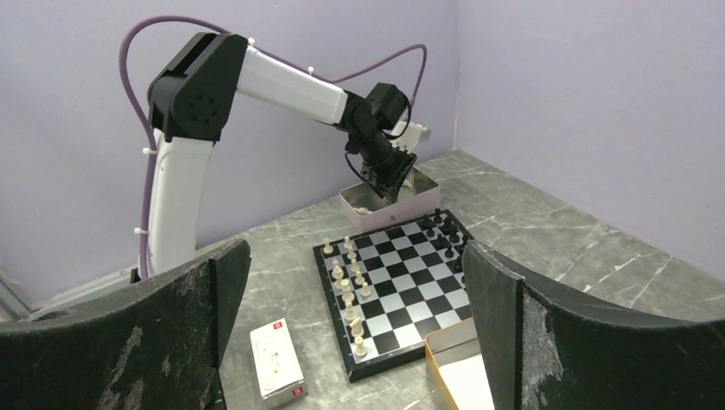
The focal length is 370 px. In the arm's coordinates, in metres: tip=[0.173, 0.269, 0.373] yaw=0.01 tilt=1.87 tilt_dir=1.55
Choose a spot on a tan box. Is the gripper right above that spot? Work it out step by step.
Tan box: at (454, 359)
Going straight down, the gripper lands: below the image
Offset right in the image: about 0.085 m
Offset up in the image: about 0.189 m
Image right, in the arm's axes = (cos(yaw), sin(yaw)) = (cos(0.01), sin(0.01)) = (1.000, 0.010)
Image up, in the arm's axes = (-sin(yaw), cos(yaw)) = (-0.010, 1.000)
Move = offset right * image right + offset up * image up = 0.085 * (1.000, 0.010) + 0.189 * (-0.010, 1.000) = (0.083, 0.190) m
New position = tip + move = (0.173, 0.269) + (0.083, 0.190) = (0.256, 0.459) m
Distance to move = sqrt(0.083^2 + 0.190^2) = 0.207 m
Lined up (within 0.02 m)? 0.207 >= 0.02, so no
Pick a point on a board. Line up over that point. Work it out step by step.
Board: at (414, 305)
Going straight down, the gripper lands: below the image
Offset right in the image: about 0.040 m
Offset up in the image: about 0.276 m
Image right, in the arm's axes = (cos(yaw), sin(yaw)) = (cos(0.01), sin(0.01)) = (1.000, 0.010)
Image up, in the arm's axes = (-sin(yaw), cos(yaw)) = (-0.010, 1.000)
Move = offset right * image right + offset up * image up = 0.040 * (1.000, 0.010) + 0.276 * (-0.010, 1.000) = (0.037, 0.276) m
New position = tip + move = (0.173, 0.269) + (0.037, 0.276) = (0.210, 0.545) m
Distance to move = sqrt(0.037^2 + 0.276^2) = 0.278 m
Lined up to begin with (within 0.02 m)? 0.278 >= 0.02, so no
